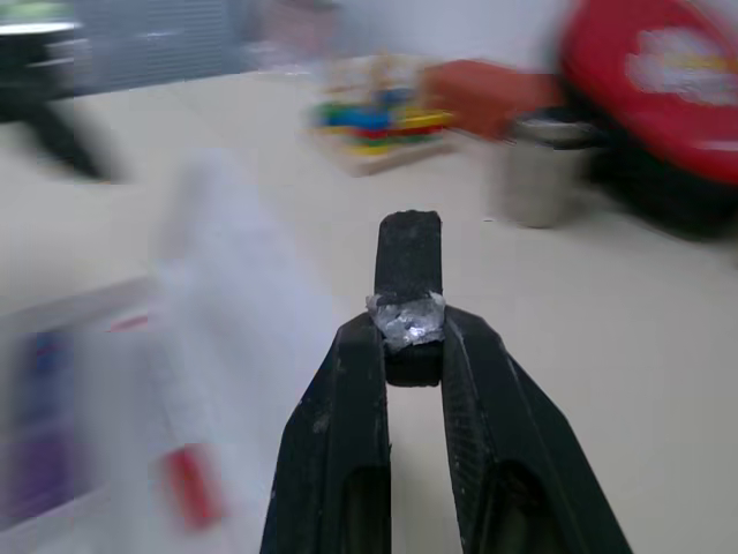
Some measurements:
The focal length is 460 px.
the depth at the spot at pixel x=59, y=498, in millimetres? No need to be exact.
190 millimetres
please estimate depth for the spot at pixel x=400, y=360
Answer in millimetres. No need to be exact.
87 millimetres
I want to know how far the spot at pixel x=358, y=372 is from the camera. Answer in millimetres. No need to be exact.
71 millimetres
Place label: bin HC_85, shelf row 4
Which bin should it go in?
It should go in bin HC_85.
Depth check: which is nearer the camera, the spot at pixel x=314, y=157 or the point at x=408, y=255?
the point at x=408, y=255
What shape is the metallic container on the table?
Roughly cylindrical
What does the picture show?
A black gripper holds a small dark object with a silvery band above a pale table, with a blurry colourful toy, a metallic container and a red and black case or bag behind it.
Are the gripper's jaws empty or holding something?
The jaws are holding something.
